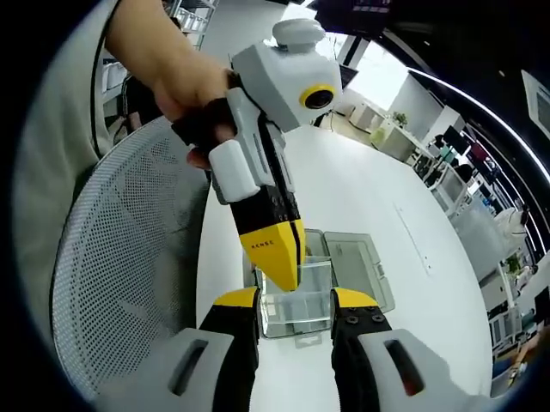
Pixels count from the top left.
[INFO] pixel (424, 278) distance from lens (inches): 14.8
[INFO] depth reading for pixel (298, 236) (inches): 5.4
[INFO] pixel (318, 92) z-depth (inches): 4.1
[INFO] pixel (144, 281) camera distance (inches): 6.7
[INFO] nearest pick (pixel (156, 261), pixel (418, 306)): pixel (156, 261)
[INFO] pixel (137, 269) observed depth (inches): 6.5
